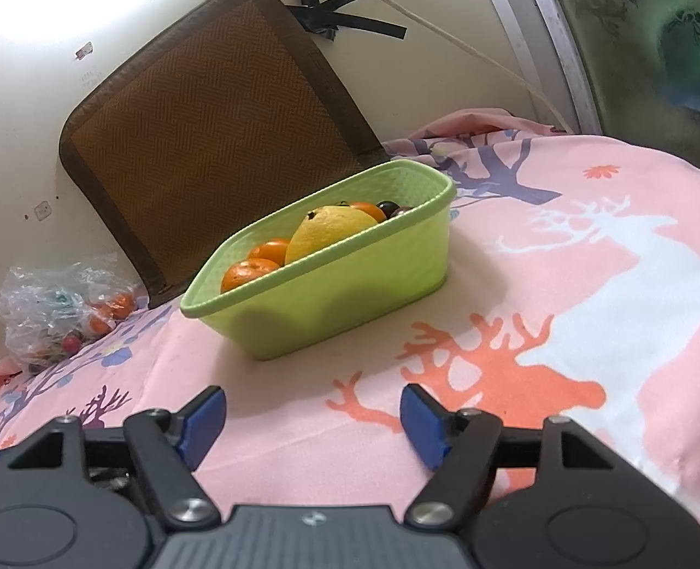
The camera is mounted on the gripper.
Report the depth value at the point at <203, 107>.
47.0 centimeters.
Is it the case that the point at <506, 163> is closer to the camera than the point at <305, 412>?
No.
camera to the point at <353, 181> longer than camera to the point at <180, 375>?
Yes.
Camera-to-point at <451, 28> range?
47.8 centimeters.
